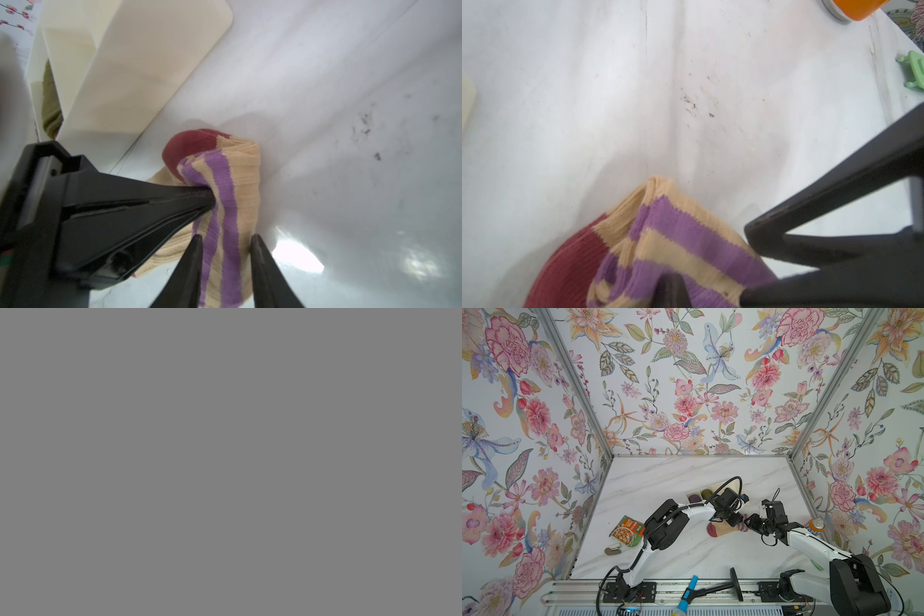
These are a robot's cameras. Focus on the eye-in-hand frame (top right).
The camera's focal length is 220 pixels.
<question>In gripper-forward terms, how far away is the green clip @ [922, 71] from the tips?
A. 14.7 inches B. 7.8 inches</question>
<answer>B.</answer>
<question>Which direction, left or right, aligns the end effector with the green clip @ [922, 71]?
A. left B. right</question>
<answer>B.</answer>
